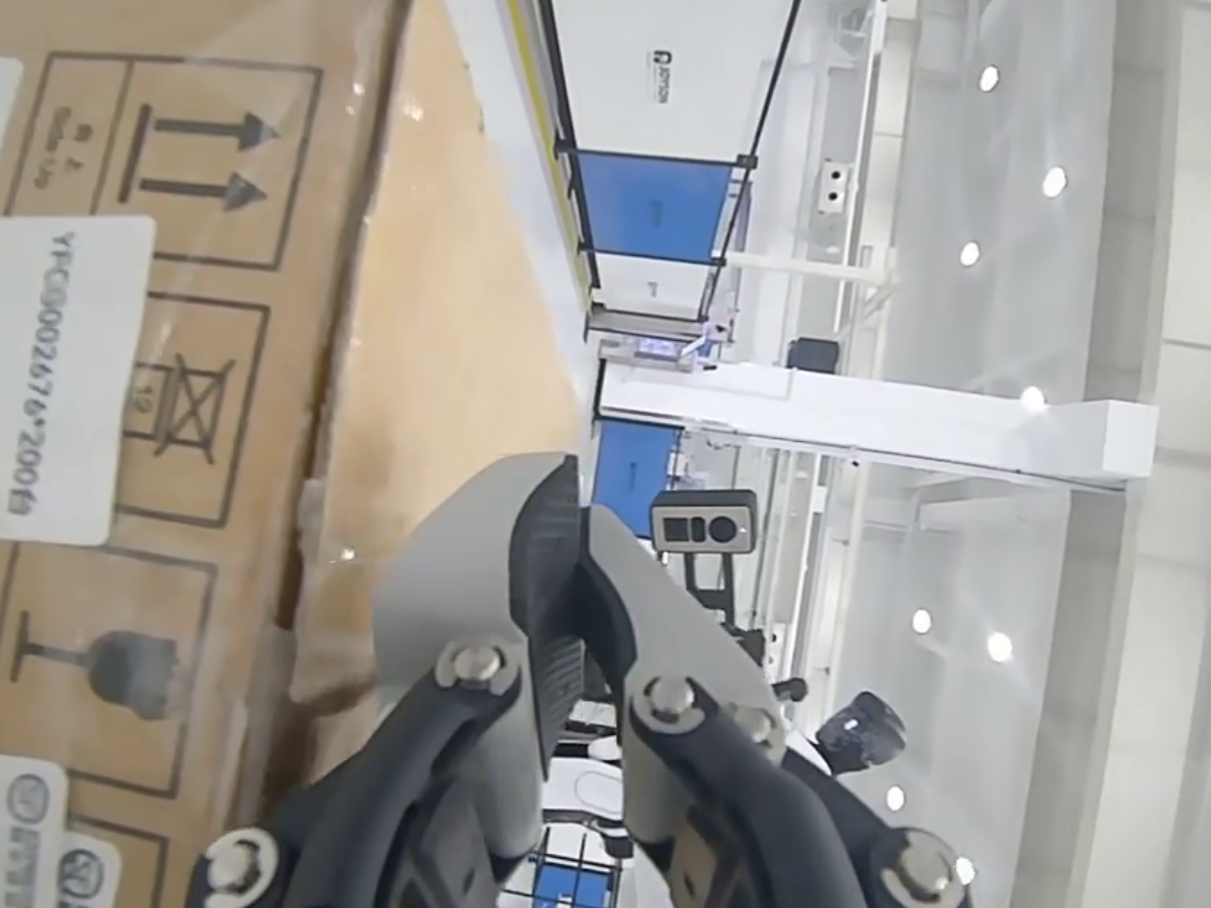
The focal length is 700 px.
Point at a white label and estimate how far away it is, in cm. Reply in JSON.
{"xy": [60, 290], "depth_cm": 10.4}
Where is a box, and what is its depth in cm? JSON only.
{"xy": [346, 322], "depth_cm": 10.2}
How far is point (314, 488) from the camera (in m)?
0.10
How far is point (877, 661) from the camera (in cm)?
554.7
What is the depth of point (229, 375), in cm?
10.0
